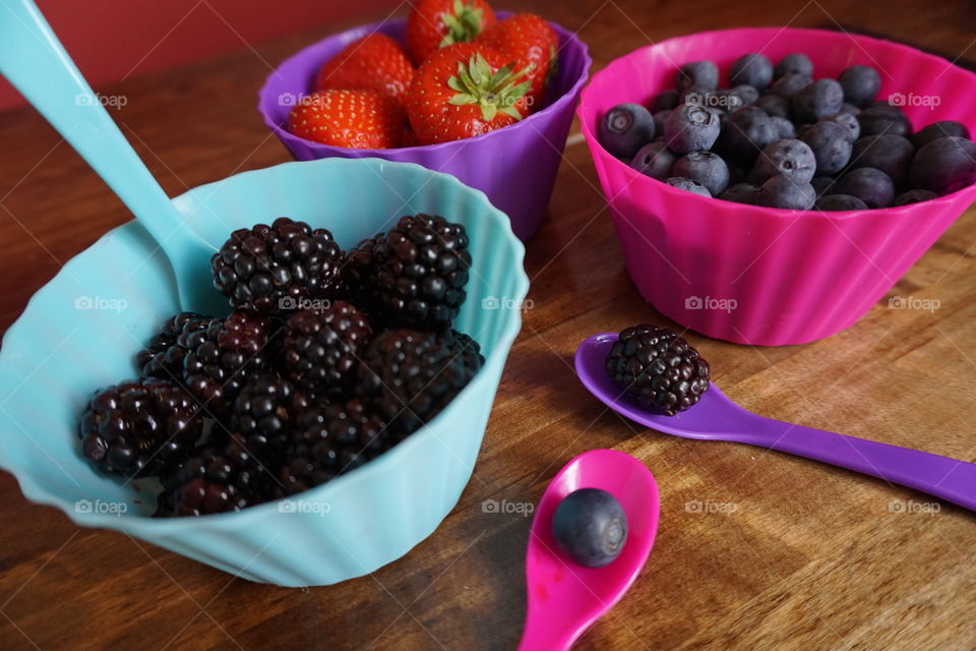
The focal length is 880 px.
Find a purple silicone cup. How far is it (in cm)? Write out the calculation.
Location: (468, 161)
Endpoints: (260, 91), (562, 149)
Size in pixels = sqrt((562 - 260)^2 + (149 - 91)^2) = 308 px
Actual size ≈ 8.0 cm
Distance from the camera = focal length * actual size / size in pixels = 880 * 8.0 / 308 = 22.9 cm
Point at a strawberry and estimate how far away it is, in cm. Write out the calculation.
Location: (465, 94)
Endpoints: (407, 109), (528, 77)
Size in pixels = sqrt((528 - 407)^2 + (109 - 77)^2) = 125 px
Actual size ≈ 3.1 cm
Distance from the camera = focal length * actual size / size in pixels = 880 * 3.1 / 125 = 21.8 cm
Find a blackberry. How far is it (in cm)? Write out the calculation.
Location: (278, 267)
Endpoints: (214, 274), (344, 258)
Size in pixels = sqrt((344 - 214)^2 + (274 - 258)^2) = 131 px
Actual size ≈ 2.7 cm
Distance from the camera = focal length * actual size / size in pixels = 880 * 2.7 / 131 = 18.1 cm
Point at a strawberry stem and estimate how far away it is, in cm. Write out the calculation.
Location: (489, 87)
Endpoints: (447, 79), (525, 94)
Size in pixels = sqrt((525 - 447)^2 + (94 - 79)^2) = 79 px
Actual size ≈ 2.0 cm
Distance from the camera = focal length * actual size / size in pixels = 880 * 2.0 / 79 = 22.3 cm
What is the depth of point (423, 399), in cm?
15.8
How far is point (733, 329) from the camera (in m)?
0.208
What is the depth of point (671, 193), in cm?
18.9
